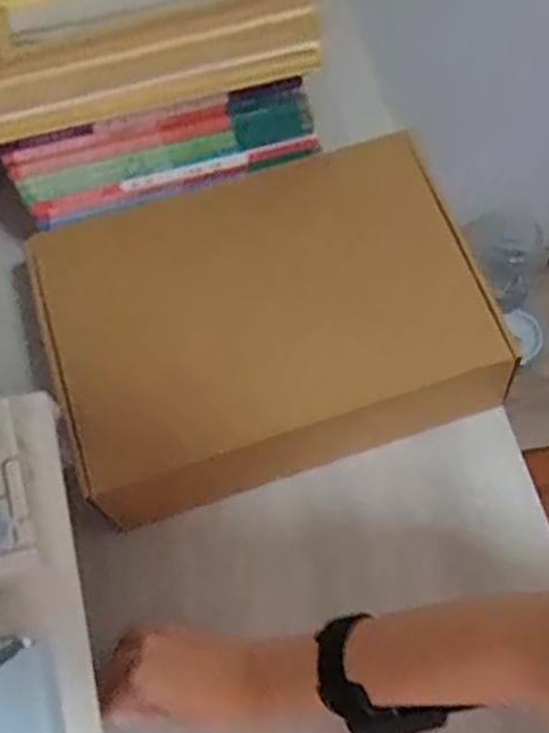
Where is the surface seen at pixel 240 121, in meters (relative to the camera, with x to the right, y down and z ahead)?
(-0.025, -0.203, 0.689)

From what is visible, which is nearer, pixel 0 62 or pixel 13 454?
pixel 13 454

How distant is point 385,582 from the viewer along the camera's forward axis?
0.601 m

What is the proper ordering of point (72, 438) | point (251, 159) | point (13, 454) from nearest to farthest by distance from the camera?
point (13, 454) → point (72, 438) → point (251, 159)

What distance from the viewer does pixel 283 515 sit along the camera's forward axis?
0.617m

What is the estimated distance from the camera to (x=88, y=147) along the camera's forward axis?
2.252 ft

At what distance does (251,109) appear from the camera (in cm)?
68.3

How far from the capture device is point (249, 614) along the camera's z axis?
61.0 centimetres

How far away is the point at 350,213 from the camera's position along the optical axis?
700 millimetres

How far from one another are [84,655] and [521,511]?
36.6 centimetres

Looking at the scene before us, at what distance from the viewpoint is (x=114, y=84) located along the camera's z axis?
0.660 meters

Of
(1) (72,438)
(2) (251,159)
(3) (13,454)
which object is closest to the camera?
(3) (13,454)

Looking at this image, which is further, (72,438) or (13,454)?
(72,438)

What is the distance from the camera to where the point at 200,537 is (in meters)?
0.622

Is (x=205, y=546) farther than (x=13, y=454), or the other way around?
(x=205, y=546)

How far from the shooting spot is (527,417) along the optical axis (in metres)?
1.537

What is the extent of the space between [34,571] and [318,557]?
228 millimetres

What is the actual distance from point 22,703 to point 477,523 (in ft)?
1.207

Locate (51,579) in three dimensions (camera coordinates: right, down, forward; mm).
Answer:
(-147, 143, 497)

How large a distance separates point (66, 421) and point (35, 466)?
6.6 centimetres

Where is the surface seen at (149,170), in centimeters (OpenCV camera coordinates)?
(-10.5, -16.5, 70.7)

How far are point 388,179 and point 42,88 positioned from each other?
0.281 meters

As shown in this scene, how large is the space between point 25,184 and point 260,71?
8.68 inches
